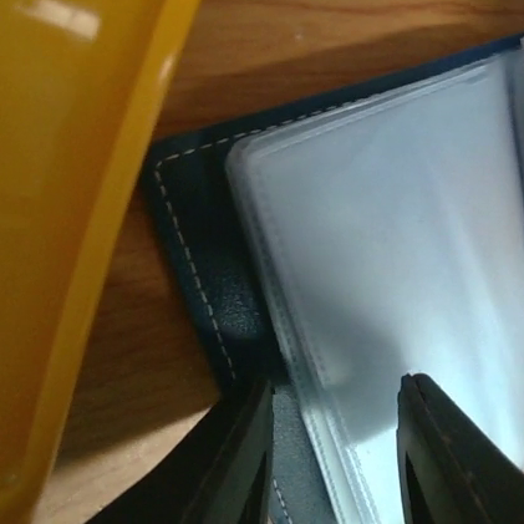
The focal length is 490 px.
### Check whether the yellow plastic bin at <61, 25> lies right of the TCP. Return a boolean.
False

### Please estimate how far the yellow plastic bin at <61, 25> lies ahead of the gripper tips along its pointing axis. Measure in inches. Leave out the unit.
0.3

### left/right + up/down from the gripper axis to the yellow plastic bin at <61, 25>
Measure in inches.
left: 1.6; up: 2.7

